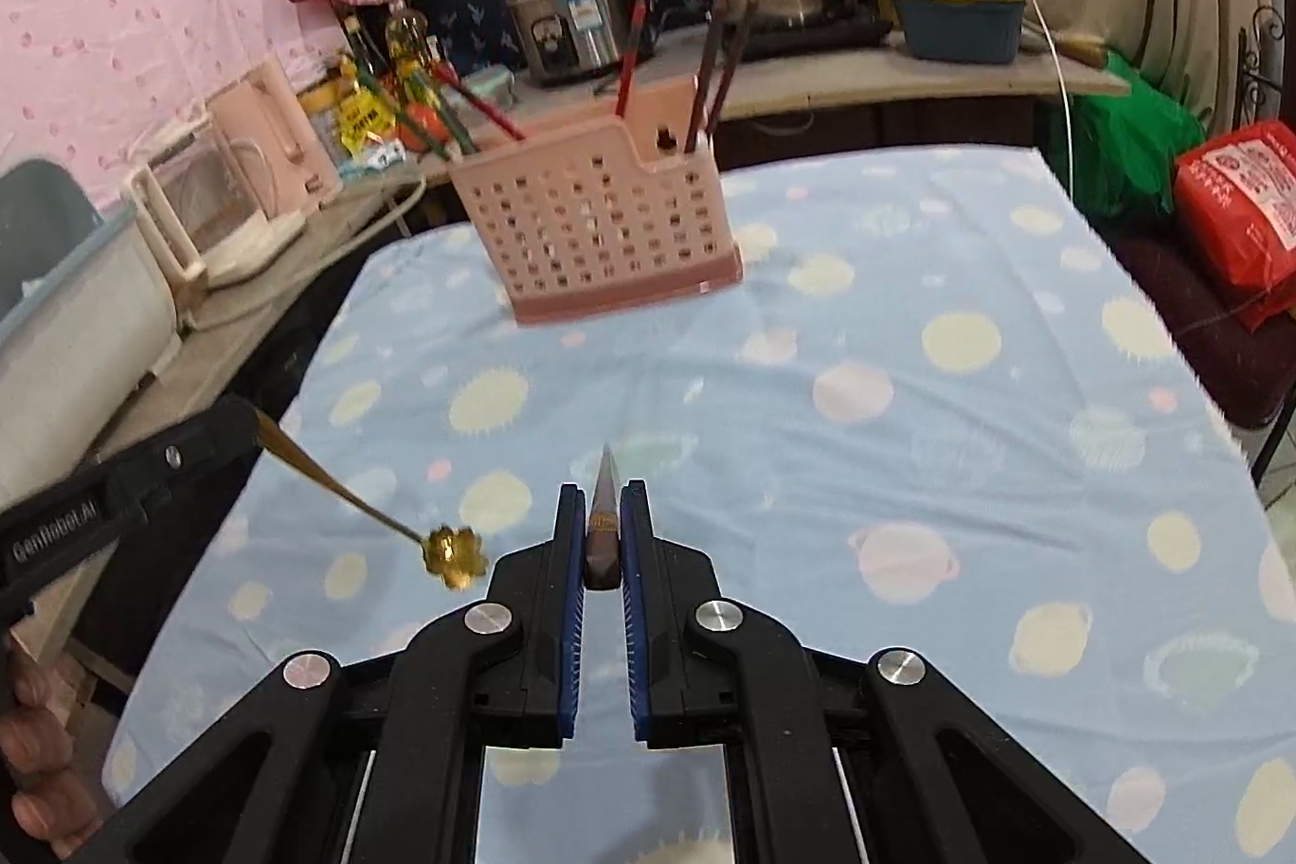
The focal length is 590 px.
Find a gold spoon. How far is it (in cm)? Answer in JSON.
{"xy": [451, 553], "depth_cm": 23.9}
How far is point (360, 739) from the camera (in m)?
0.060
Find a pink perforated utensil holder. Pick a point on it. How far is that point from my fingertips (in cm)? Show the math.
Where the fingertips would meet: at (610, 521), depth ≈ 12.9 cm
Pink perforated utensil holder: at (588, 220), depth ≈ 41.1 cm
Ahead = object depth - fingertip depth = 41.1 - 12.9 = 28.2 cm
Right of the fingertips ≈ -1.3 cm
Down from the fingertips ≈ -13.6 cm
Total distance = √(ahead² + right² + down²) = √(28.2² + (-1.3)² + (-13.6)²) = 31.3 cm
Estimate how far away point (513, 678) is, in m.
0.069
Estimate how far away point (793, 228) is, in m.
0.464
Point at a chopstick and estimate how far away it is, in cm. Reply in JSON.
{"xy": [625, 87], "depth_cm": 39.5}
